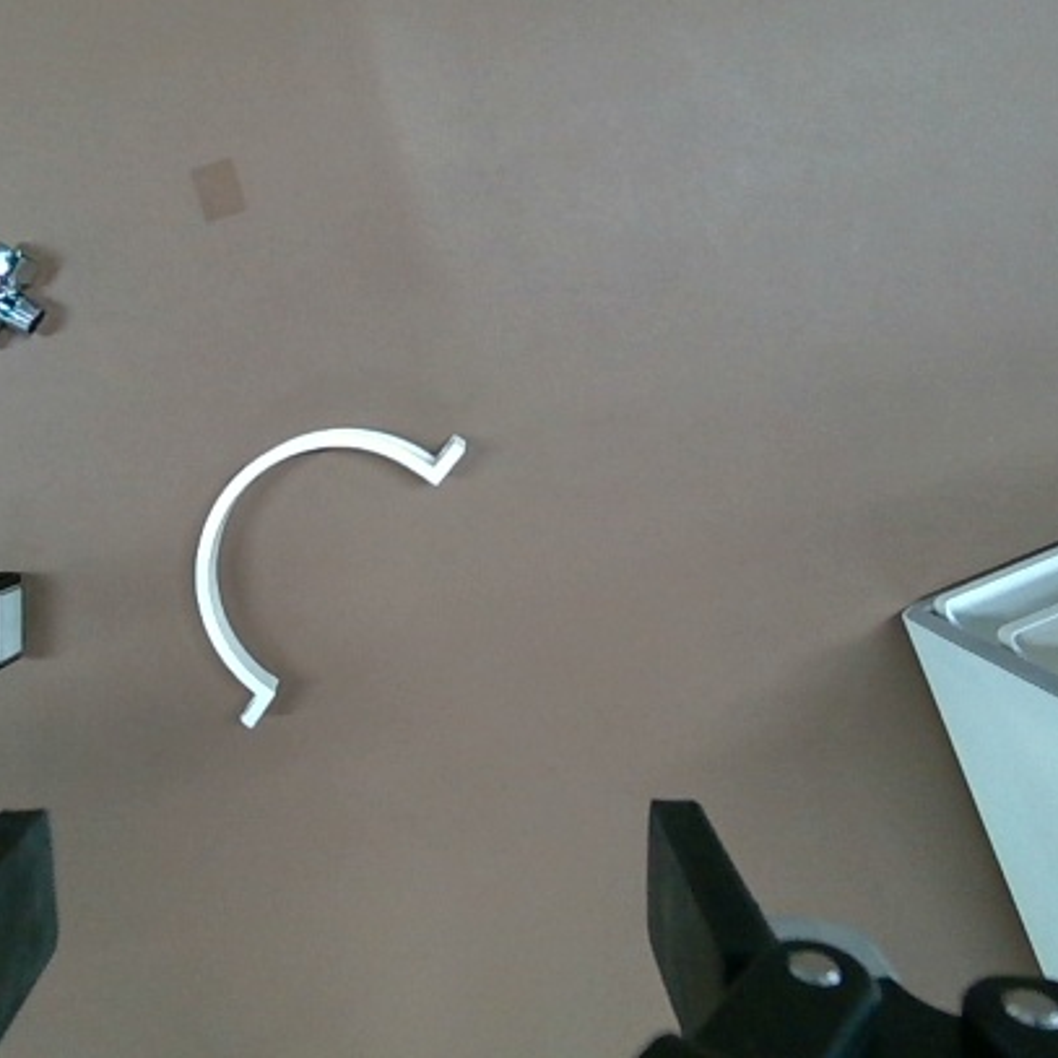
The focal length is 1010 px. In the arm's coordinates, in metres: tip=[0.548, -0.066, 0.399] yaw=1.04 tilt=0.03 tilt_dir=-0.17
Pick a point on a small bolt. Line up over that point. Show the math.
Small bolt: at (1030, 1007)
Where the gripper would land: (393, 471)
Error right in the image ≈ 0.068 m
Error up in the image ≈ 0.015 m, ignoring height (the point only appears below the landing spot because of the viewpoint)
Image right, in the arm's axes = (cos(yaw), sin(yaw)) = (cos(1.04), sin(1.04)) = (0.506, 0.862)
Image up, in the arm's axes = (-sin(yaw), cos(yaw)) = (-0.862, 0.506)
Move = error right × image right + error up × image up = 0.068 × (0.506, 0.862) + 0.015 × (-0.862, 0.506) = (0.021, 0.066) m
Target = tip + move = (0.548, -0.066) + (0.021, 0.066) = (0.569, 0.000) m
Length of the move = √(0.021² + 0.066²) = 0.069 m
Lined up before the move (within 0.02 m)? 0.069 ≥ 0.02, so no
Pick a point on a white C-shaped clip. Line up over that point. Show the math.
White C-shaped clip: at (430, 466)
Where the gripper would land: (393, 471)
Error right in the image ≈ 0.021 m
Error up in the image ≈ 0.004 m
Image right, in the arm's axes = (cos(yaw), sin(yaw)) = (cos(1.04), sin(1.04)) = (0.506, 0.862)
Image up, in the arm's axes = (-sin(yaw), cos(yaw)) = (-0.862, 0.506)
Move = error right × image right + error up × image up = 0.021 × (0.506, 0.862) + 0.004 × (-0.862, 0.506) = (0.007, 0.020) m
Target = tip + move = (0.548, -0.066) + (0.007, 0.020) = (0.555, -0.046) m
Length of the move = √(0.007² + 0.020²) = 0.021 m
Lined up before the move (within 0.02 m)? 0.021 ≥ 0.02, so no
